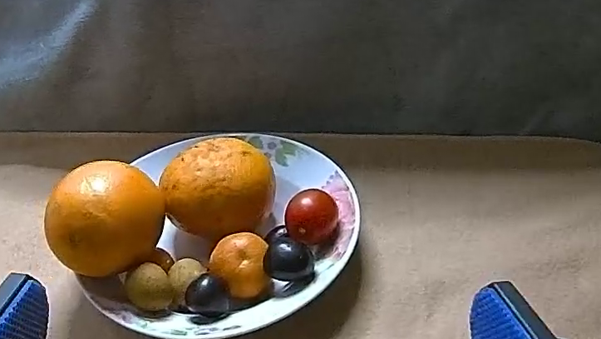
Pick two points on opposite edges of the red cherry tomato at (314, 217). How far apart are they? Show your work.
True size ≈ 3.1 cm
Opposite edges: (284, 217), (339, 217)
Size in the image = 339 − 284 = 55 px
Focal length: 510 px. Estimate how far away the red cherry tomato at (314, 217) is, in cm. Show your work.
Distance = focal length × true size / size in the image = 510 × 3.1 / 55 = 28.7 cm
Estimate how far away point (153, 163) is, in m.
0.368
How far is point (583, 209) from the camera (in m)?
0.300
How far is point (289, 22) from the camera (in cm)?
34.7
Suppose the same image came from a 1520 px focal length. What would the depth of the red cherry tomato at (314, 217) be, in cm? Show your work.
Distance = focal length × true size / size in the image = 1520 × 3.1 / 55 = 85.7 cm
